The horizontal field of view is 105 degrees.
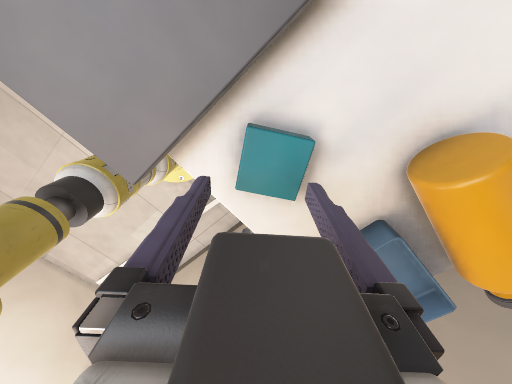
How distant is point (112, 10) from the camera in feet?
0.415

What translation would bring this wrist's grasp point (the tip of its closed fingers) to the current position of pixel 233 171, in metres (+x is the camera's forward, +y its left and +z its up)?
(0.034, 0.025, 0.018)

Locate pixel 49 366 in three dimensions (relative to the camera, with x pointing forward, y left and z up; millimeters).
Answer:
(1146, 1196, -1010)

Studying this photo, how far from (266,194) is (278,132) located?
58mm

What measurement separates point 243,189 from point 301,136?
0.070 meters

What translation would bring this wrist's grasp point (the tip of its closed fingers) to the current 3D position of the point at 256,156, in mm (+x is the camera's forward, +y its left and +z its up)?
(4, 2, 28)

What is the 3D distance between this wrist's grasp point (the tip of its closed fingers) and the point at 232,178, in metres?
0.047

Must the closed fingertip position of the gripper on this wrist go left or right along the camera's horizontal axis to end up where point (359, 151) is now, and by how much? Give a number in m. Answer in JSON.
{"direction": "right", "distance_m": 0.098}

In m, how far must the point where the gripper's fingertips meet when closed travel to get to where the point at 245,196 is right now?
0.049

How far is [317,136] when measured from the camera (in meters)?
0.186

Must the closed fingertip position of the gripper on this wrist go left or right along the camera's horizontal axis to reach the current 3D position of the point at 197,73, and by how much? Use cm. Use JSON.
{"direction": "left", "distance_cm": 4.4}

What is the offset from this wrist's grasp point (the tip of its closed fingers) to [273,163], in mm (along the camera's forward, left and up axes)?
(7, -13, 22)

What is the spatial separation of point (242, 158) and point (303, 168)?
55mm

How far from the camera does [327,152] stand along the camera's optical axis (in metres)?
0.193

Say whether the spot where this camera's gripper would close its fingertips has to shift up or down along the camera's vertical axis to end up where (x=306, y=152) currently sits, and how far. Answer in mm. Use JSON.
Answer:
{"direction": "up", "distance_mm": 31}

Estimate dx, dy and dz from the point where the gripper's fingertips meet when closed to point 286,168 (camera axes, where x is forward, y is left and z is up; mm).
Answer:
(9, -25, 18)

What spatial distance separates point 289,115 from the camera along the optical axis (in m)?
0.178

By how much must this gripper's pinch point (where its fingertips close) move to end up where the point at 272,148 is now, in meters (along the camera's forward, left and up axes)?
(0.001, -0.012, 0.034)

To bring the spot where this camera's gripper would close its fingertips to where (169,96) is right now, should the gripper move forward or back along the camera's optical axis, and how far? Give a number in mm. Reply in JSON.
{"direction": "back", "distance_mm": 20}

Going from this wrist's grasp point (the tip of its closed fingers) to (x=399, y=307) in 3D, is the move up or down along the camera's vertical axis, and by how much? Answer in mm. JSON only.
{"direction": "down", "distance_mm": 37}
